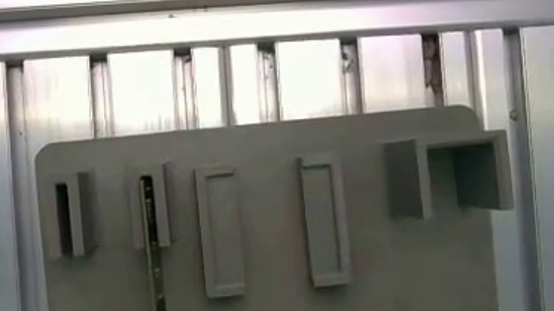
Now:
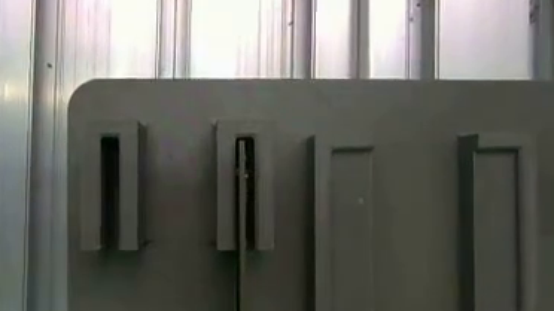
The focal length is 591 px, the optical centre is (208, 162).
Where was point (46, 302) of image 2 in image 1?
[32, 293]
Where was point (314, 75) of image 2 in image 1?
[198, 123]
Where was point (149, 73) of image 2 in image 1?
[87, 133]
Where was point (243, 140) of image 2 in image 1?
[144, 179]
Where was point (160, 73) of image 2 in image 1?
[95, 131]
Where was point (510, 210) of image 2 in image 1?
[327, 205]
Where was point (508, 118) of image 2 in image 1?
[327, 143]
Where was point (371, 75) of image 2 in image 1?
[237, 119]
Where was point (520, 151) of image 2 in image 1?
[331, 166]
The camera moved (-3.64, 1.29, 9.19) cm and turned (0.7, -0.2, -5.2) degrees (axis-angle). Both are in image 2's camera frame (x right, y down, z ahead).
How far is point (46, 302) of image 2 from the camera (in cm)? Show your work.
In image 1: (32, 293)
Lens distortion: small
With the camera's turn undone = (32, 293) rotated by (-0.7, 0.2, 5.2) degrees = (22, 284)
Shift in x = 22 - 46 = -24 px
Pixels from centre = 22 - 208 = -186 px
Depth = (focal length · move right - pixels from centre · move ahead) / shift = (591 · (-3.64) - (-186) · 9.19) / (-24) = (-2151.24 - (-1709.34)) / (-24) = -441.9 / (-24) = 18.4 cm
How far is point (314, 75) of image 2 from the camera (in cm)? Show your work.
In image 1: (198, 123)
Lens distortion: small
With the camera's turn undone = (198, 123) rotated by (-0.7, 0.2, 5.2) degrees = (203, 130)
Shift in x = 203 - 314 = -111 px
Pixels from centre = 203 - 208 = -5 px
Depth = (focal length · move right - pixels from centre · move ahead) / shift = (591 · (-3.64) - (-5) · 9.19) / (-111) = (-2151.24 - (-45.95)) / (-111) = -2105.29 / (-111) = 19.0 cm
